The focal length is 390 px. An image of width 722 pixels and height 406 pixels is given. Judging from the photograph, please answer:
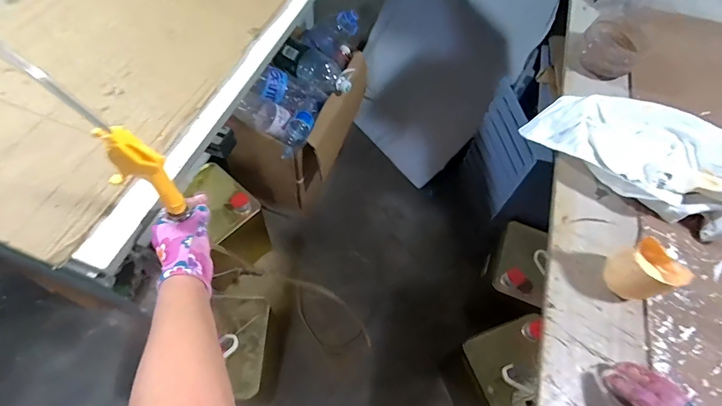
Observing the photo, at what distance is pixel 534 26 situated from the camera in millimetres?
1181

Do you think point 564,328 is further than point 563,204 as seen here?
No

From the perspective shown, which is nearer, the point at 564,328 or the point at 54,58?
the point at 564,328

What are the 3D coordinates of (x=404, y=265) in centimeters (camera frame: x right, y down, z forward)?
(17.1, 24.3, 154.9)

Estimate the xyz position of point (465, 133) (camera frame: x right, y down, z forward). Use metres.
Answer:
(0.388, -0.257, 1.466)

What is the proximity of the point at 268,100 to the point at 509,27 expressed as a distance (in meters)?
0.806

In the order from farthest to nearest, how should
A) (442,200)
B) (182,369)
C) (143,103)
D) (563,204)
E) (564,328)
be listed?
(442,200)
(143,103)
(563,204)
(564,328)
(182,369)

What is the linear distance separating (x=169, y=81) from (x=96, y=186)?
217 mm

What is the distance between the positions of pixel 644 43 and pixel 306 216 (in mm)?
1165

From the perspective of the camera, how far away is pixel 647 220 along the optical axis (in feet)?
1.728

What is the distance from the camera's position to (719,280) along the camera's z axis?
0.495 meters

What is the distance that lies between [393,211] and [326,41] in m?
0.701

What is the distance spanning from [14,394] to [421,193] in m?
1.501

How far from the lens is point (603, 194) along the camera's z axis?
0.550m

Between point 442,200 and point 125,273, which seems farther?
point 442,200

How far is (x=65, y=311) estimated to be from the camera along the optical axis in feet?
4.169

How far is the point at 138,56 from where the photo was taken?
2.152 ft

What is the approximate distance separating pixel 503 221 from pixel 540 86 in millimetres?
414

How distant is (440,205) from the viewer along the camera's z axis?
154.3 cm

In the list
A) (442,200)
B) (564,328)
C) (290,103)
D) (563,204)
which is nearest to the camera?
(564,328)

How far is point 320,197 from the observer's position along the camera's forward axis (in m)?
1.574

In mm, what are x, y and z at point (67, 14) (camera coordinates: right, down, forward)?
(-507, -327, 677)

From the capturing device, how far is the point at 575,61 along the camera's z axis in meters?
0.678
